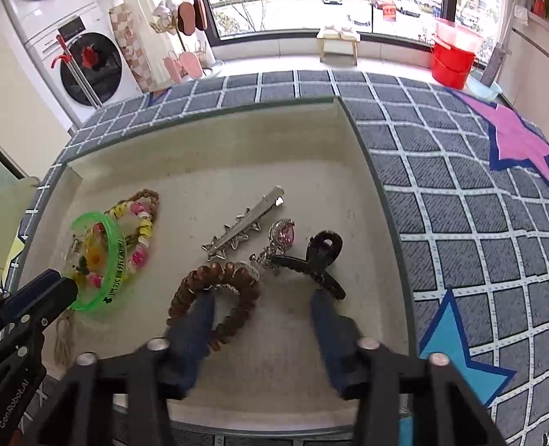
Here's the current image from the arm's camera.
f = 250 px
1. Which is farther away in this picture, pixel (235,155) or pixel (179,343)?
pixel (235,155)
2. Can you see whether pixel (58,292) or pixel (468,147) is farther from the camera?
pixel (468,147)
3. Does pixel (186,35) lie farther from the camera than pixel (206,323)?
yep
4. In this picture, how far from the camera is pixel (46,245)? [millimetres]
171
